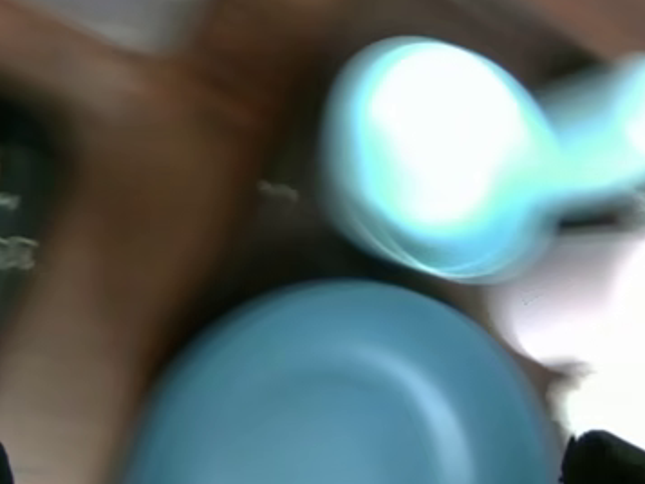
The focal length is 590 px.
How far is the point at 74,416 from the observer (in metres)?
0.255

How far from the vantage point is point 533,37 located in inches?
15.49

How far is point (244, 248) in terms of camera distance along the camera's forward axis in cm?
29.8

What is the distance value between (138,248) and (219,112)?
0.273 ft

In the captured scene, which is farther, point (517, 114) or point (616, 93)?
point (517, 114)

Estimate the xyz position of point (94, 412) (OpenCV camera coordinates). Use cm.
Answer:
(-10.4, 7.8, 25.9)

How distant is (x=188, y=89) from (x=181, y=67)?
0.040 ft

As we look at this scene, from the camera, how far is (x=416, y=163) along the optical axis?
0.332m

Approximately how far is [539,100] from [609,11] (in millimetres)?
126

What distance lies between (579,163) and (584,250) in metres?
0.047

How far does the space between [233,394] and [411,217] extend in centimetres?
13.7

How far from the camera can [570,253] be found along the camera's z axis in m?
0.319

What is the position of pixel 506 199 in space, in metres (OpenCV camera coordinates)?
(0.103, -0.024, 0.336)

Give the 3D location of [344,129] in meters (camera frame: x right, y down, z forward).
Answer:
(0.011, -0.062, 0.327)

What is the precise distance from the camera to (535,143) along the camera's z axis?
337 millimetres

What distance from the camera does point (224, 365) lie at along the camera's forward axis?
26.4 centimetres

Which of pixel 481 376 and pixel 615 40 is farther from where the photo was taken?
pixel 615 40

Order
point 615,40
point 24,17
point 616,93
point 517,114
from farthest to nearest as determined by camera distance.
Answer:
point 615,40
point 517,114
point 616,93
point 24,17

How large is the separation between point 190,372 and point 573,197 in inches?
9.33

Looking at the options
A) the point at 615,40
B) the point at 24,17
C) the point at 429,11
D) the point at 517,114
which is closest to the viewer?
the point at 24,17

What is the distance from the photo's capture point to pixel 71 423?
25.4cm

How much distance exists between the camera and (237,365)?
269mm
